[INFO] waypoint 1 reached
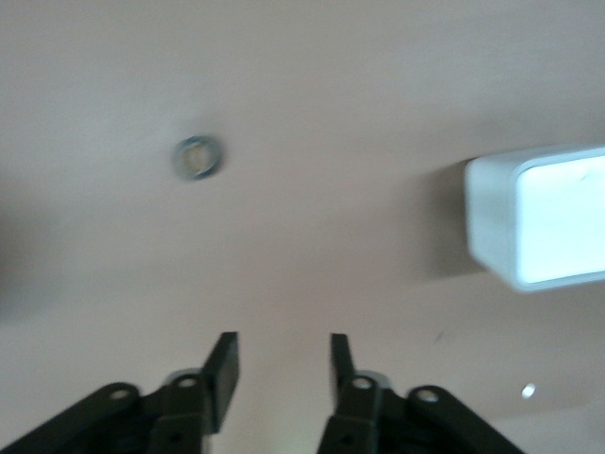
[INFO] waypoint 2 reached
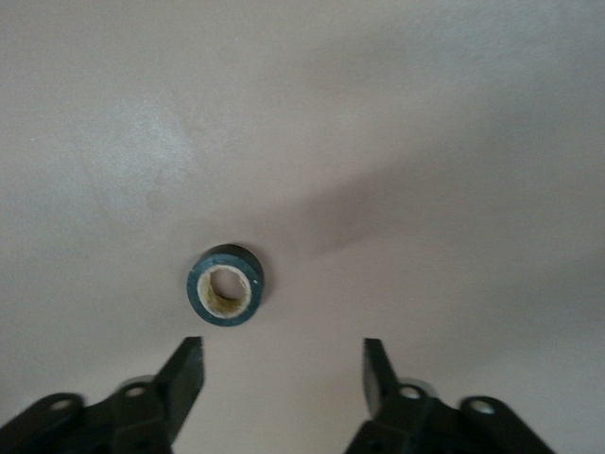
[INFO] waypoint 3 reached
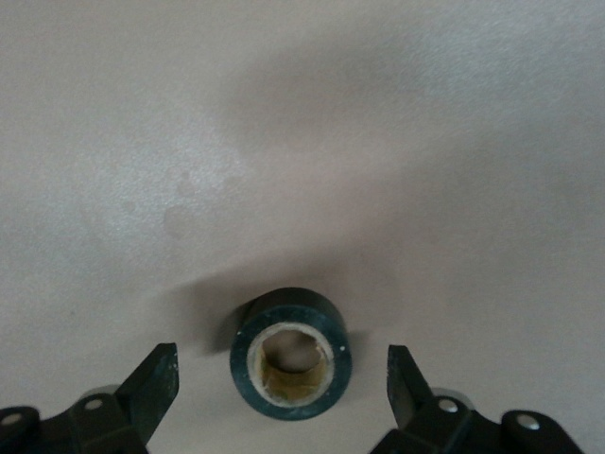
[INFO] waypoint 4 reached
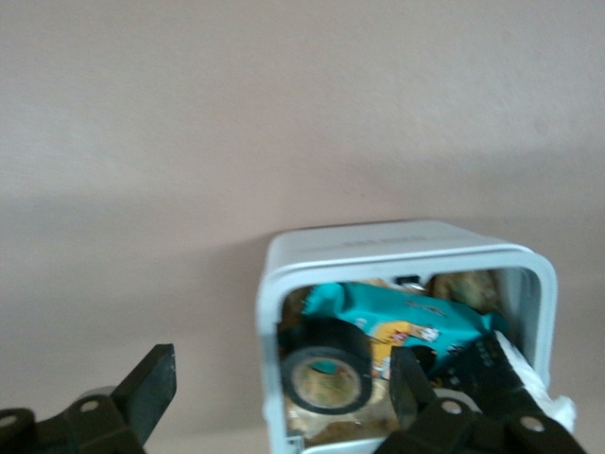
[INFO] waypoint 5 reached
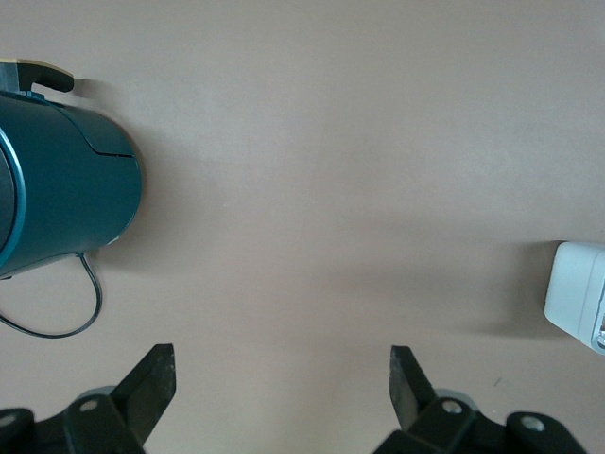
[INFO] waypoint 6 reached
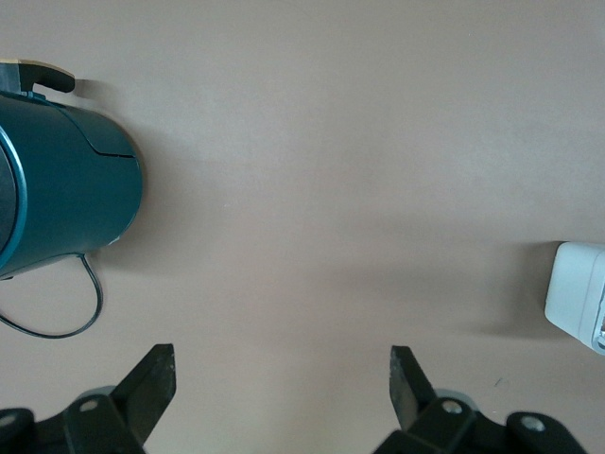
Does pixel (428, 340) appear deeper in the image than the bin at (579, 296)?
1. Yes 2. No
1
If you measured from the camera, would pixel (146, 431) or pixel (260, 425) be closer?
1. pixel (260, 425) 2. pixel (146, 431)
2
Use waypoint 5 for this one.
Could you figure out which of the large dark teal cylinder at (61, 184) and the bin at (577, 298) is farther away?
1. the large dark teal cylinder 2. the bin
2
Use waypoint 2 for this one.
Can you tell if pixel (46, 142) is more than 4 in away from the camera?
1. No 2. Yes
2
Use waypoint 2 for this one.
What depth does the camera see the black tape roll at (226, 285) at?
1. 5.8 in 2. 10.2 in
2
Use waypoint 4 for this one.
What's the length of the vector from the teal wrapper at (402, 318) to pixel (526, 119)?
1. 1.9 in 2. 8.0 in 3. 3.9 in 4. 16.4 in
2
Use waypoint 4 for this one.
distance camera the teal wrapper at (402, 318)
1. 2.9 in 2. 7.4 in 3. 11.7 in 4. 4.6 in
2
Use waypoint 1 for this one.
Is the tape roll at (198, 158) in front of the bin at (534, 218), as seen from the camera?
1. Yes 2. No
2
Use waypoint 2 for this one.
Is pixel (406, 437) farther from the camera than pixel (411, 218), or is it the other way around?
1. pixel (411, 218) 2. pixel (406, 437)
1
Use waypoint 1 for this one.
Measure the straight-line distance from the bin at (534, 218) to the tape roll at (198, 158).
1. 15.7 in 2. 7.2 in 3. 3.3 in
1
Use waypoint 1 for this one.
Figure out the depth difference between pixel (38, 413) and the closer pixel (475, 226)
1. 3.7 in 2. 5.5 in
1
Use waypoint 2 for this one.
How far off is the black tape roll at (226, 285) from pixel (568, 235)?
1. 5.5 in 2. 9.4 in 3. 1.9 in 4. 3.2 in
2
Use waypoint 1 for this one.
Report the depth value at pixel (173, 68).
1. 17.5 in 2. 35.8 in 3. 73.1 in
1
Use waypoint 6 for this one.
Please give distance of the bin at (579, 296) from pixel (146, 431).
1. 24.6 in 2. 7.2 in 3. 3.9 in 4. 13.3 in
1
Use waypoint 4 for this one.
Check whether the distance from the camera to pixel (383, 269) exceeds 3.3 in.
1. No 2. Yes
2
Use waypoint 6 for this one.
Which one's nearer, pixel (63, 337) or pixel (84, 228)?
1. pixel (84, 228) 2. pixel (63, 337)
1
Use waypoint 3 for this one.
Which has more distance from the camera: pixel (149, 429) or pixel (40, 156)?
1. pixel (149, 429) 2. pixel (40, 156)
2
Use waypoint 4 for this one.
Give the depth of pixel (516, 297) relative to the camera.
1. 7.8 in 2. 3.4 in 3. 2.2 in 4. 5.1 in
1
